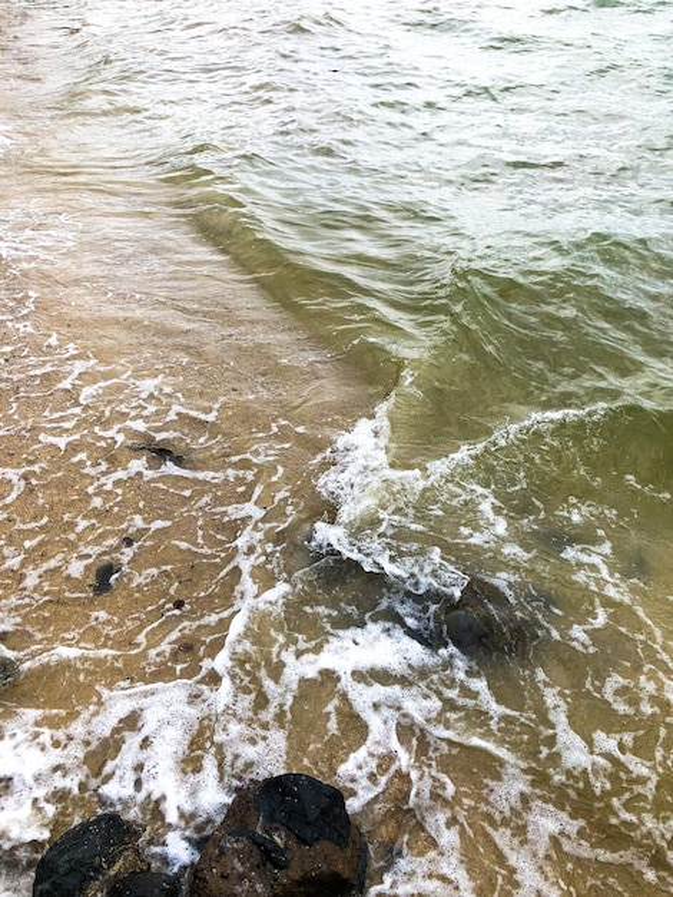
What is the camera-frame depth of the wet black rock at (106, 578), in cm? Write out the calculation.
Edges: (111, 562), (96, 595)
True size across the line of sight ≈ 26.9 cm
Size in the image = sqrt((111 - 96)^2 + (595 - 562)^2) = 36 px
Focal length ≈ 640 px
Distance from the camera = focal length * true size / size in the image = 640 * 26.9 / 36 = 478.2 cm
